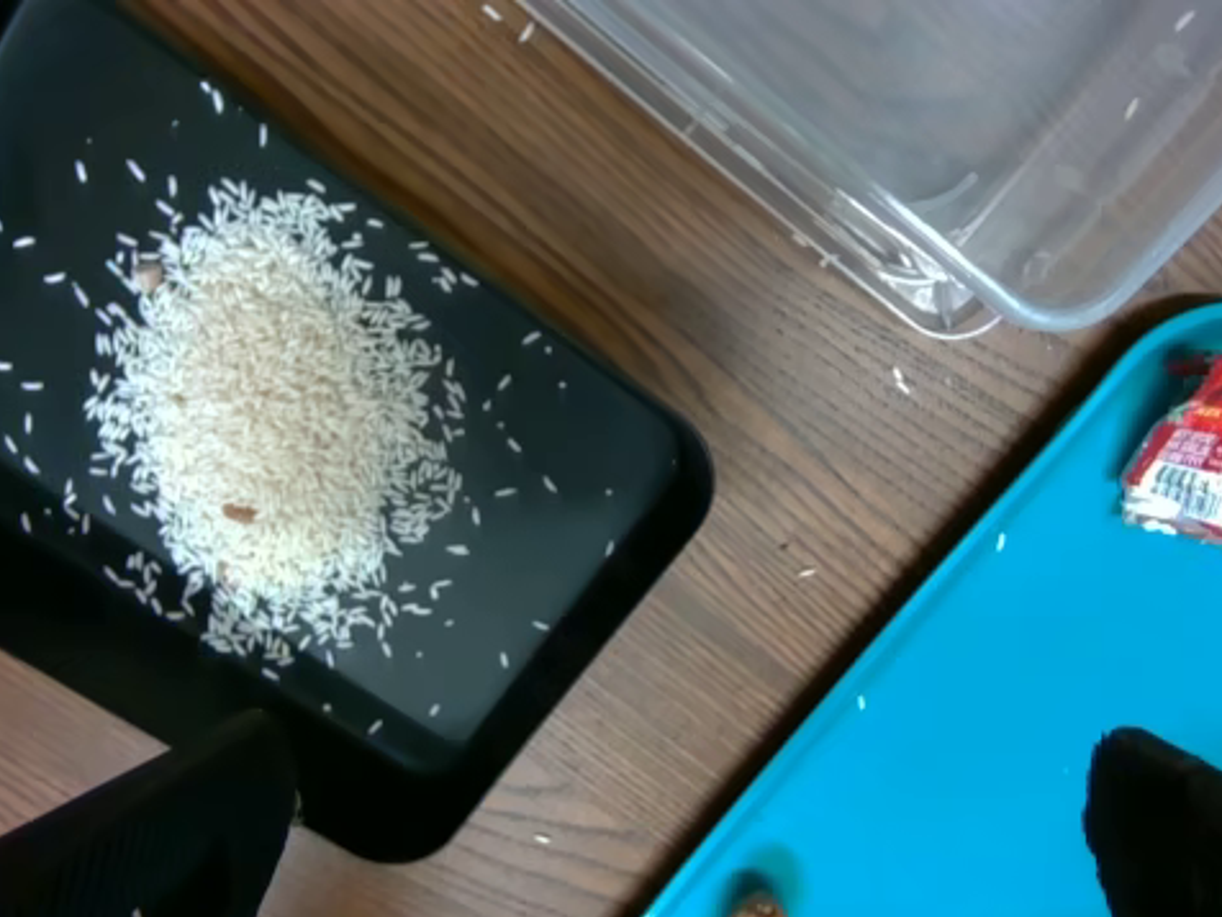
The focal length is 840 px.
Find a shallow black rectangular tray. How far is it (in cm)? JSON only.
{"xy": [88, 98], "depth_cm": 25.6}
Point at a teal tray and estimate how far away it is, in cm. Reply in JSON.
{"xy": [1069, 633], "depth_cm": 31.0}
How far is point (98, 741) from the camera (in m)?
0.309
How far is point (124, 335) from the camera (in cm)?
27.2
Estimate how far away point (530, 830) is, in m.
0.325
